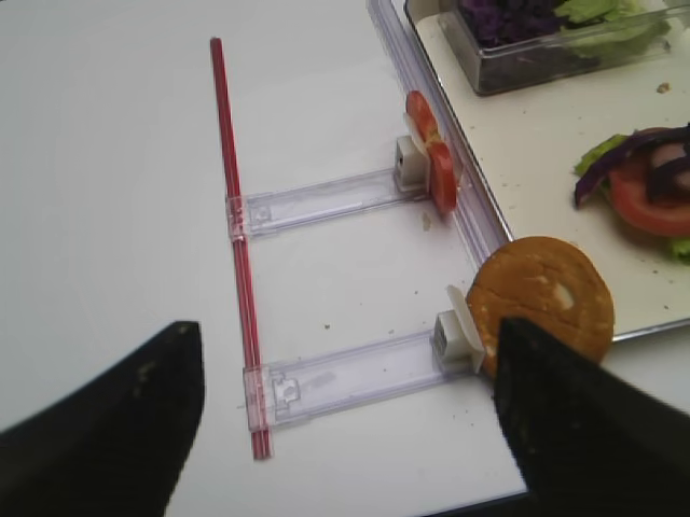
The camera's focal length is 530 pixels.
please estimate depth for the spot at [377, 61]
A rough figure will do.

Roughly 19 inches.

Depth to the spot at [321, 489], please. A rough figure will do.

Roughly 12 inches.

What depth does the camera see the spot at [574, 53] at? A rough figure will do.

It's roughly 17 inches from the lens.

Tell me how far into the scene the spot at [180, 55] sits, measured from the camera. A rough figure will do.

Estimated at 21 inches.

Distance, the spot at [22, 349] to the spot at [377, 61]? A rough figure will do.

Best guess: 15 inches.

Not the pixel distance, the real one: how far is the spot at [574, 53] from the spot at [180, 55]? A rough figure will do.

Best guess: 14 inches.

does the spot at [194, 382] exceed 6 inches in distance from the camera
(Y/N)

N

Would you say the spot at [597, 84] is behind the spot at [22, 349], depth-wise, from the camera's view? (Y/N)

Y

